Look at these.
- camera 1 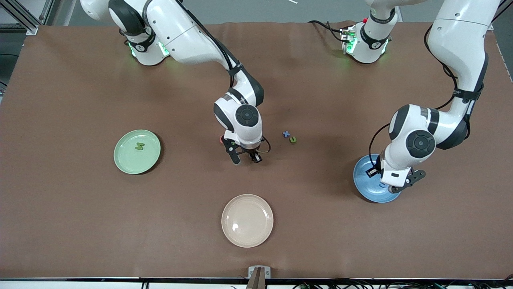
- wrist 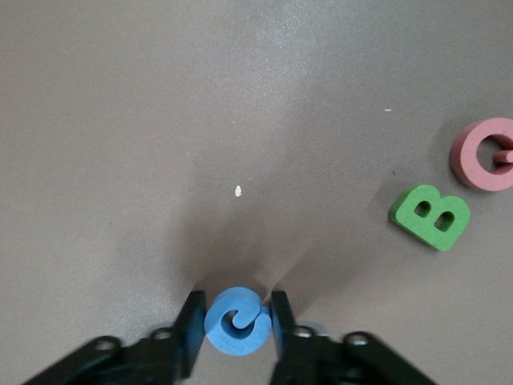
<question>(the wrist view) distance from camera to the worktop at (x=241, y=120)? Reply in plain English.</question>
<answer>Roughly 5.8 inches.</answer>
